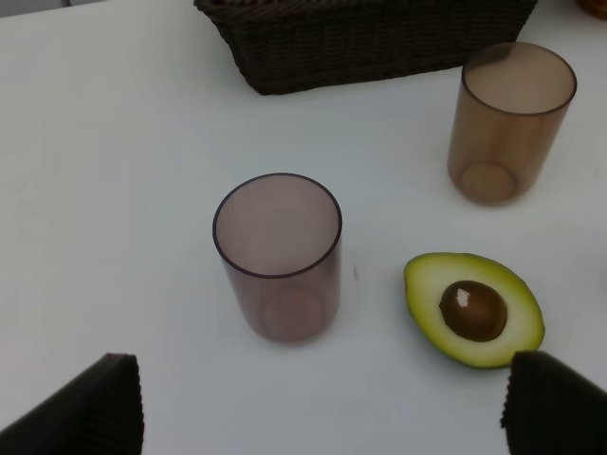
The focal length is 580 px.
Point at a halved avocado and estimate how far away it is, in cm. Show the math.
Pixel: (473, 307)
Opposite edges: (410, 310), (540, 310)
Size in the image = 540 - 410 = 130 px
Actual size: about 7.6 cm
Depth = focal length * actual size / size in the image = 580 * 7.6 / 130 = 33.9 cm
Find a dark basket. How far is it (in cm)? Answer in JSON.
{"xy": [379, 39], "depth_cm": 48.1}
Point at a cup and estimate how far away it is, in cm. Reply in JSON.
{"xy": [277, 255], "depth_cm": 39.5}
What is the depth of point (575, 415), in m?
0.094
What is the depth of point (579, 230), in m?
0.421
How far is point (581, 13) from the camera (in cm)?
56.3
